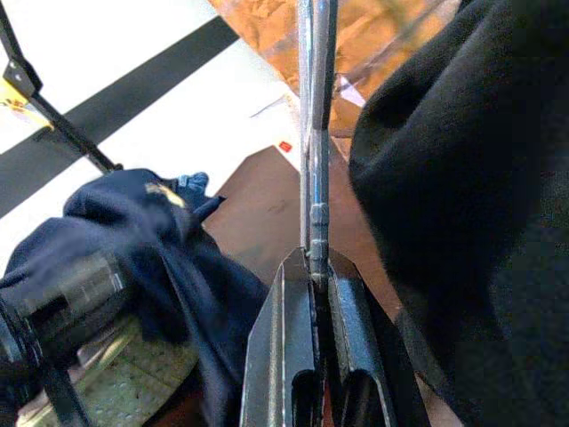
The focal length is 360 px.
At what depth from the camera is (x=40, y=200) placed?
78.4 centimetres

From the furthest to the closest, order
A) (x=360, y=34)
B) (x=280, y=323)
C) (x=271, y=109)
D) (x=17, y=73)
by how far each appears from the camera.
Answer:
(x=17, y=73), (x=271, y=109), (x=360, y=34), (x=280, y=323)

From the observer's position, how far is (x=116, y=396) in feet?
0.961

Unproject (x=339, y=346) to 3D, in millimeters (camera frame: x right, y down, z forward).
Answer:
(11, 28, 71)

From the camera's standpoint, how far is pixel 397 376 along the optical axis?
6.4 centimetres

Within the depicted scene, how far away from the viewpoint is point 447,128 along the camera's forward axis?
3.08 inches

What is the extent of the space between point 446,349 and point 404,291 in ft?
0.066

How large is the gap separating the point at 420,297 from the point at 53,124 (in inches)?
34.84

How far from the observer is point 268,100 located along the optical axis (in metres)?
0.526

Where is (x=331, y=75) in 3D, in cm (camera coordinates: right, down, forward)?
(1.1, -2.9, 8.0)

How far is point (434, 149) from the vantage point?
8.2 cm

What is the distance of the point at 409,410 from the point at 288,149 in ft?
1.668

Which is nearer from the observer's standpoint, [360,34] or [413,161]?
[413,161]

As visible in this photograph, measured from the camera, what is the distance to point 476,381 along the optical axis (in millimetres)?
98

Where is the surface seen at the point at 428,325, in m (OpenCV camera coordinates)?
(0.045, 0.037, 0.112)

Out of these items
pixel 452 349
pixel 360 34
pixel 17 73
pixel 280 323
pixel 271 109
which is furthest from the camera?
pixel 17 73

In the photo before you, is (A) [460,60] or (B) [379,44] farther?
(B) [379,44]

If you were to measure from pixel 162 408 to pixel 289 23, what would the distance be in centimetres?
33.8

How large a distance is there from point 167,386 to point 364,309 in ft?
1.008

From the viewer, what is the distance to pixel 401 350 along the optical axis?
6.9 cm

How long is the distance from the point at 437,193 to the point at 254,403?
0.063m

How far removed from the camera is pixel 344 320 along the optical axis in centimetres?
7.1

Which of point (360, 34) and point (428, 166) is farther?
point (360, 34)
